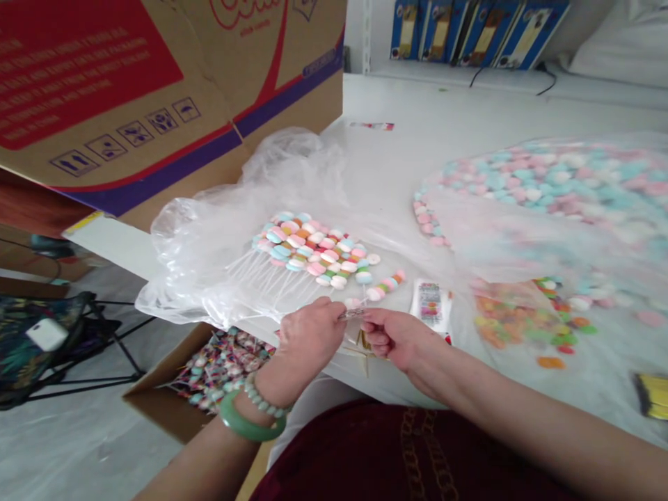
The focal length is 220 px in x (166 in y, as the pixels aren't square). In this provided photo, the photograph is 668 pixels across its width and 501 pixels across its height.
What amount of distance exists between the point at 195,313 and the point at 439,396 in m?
0.367

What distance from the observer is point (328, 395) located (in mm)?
388

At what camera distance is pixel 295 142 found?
0.539m

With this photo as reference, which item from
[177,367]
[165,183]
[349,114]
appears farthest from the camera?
[349,114]

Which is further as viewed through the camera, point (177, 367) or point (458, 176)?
point (177, 367)

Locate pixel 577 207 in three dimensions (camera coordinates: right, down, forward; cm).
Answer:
(37.9, -9.0, 32.1)

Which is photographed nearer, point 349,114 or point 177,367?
point 177,367

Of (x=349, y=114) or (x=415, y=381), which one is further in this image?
(x=349, y=114)

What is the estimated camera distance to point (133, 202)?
1.168ft

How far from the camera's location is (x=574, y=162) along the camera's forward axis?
0.329 meters

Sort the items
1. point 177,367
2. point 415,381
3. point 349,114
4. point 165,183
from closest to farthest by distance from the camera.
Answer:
point 415,381
point 165,183
point 177,367
point 349,114

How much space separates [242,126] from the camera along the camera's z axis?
0.415 metres

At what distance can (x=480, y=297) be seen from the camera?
1.103 ft

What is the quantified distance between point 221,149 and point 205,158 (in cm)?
3.9

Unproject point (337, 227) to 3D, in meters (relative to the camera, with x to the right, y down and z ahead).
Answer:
(0.008, -0.054, 0.403)

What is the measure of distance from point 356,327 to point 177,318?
27.1cm

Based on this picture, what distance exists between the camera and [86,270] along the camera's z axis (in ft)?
3.820

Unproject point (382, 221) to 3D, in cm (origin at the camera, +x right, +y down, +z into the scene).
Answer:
(9.3, -7.2, 41.2)

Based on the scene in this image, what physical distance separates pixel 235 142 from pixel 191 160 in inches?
3.72

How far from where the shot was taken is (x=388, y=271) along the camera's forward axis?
0.406m

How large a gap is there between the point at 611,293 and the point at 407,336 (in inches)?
13.93

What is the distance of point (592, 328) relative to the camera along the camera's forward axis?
0.299 m

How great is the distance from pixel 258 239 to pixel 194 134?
0.744ft
